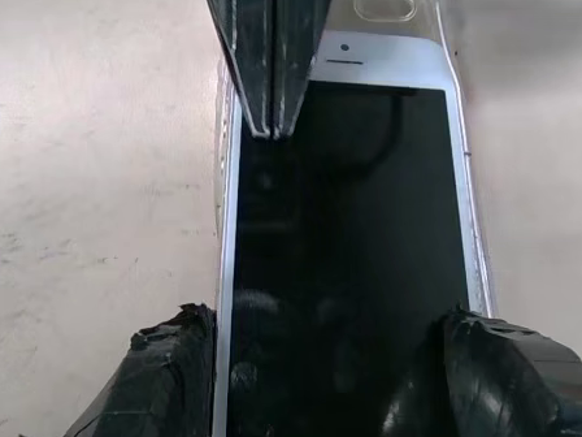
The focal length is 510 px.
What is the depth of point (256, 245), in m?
0.110
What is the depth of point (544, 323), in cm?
11.7
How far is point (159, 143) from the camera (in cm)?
12.1
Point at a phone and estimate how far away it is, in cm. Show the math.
Pixel: (329, 324)
Endpoints: (221, 291), (487, 291)
Span in the image = 487 - 221 = 266 px
Physical span ≈ 5.8 cm
Depth = focal length × physical span / span in the image = 510 × 5.8 / 266 = 11.1 cm
